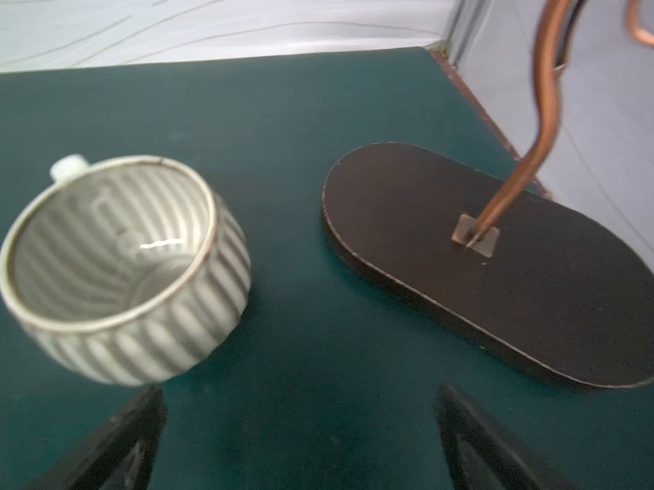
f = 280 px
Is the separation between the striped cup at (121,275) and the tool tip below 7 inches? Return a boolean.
True
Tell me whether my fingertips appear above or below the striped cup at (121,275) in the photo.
Below
